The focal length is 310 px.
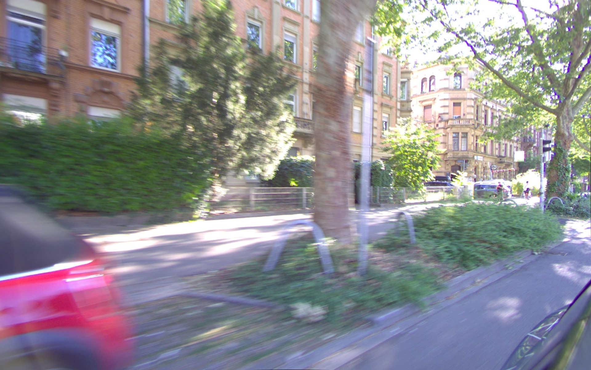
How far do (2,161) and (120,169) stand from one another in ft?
7.49

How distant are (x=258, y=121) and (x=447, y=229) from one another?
704 centimetres

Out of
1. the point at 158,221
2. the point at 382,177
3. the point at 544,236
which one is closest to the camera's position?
the point at 544,236

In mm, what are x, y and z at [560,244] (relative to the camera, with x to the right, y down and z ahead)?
(6657, 1516, 7579)

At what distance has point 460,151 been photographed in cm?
3704

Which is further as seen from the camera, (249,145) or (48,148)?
(249,145)

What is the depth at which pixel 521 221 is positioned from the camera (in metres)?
6.55

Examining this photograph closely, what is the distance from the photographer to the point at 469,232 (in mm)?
5541

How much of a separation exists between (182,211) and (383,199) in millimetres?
11563

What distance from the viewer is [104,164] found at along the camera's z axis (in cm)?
778

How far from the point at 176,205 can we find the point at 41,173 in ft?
10.6

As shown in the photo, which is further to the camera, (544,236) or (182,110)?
(182,110)

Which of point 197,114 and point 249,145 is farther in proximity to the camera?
point 249,145

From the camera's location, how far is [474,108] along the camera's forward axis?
3781cm

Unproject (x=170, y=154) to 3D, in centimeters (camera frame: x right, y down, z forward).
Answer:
(-347, -74, 872)

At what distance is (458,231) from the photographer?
564 cm

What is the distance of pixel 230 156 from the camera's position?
11826 millimetres

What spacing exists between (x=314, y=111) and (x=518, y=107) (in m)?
15.0

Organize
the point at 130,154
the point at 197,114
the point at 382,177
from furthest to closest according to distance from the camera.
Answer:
the point at 382,177 > the point at 197,114 > the point at 130,154

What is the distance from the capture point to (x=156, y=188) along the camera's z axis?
8649 mm

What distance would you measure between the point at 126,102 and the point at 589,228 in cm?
1615

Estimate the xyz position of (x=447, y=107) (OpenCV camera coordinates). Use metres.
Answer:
(19.42, -8.83, 38.06)

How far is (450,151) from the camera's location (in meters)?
37.1
